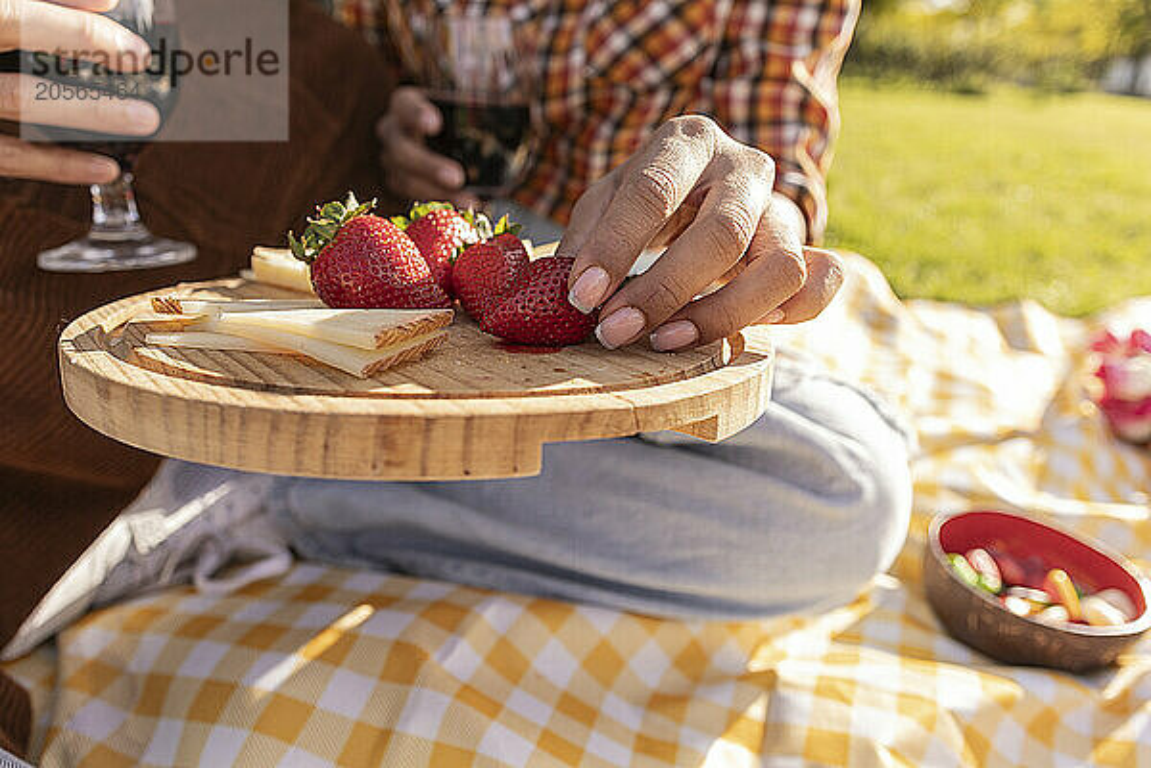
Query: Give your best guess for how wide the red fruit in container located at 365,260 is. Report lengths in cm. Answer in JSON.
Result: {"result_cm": 3.6}
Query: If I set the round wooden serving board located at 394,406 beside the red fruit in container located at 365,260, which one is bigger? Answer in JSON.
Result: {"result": "round wooden serving board"}
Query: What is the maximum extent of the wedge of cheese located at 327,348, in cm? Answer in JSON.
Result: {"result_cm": 8.1}
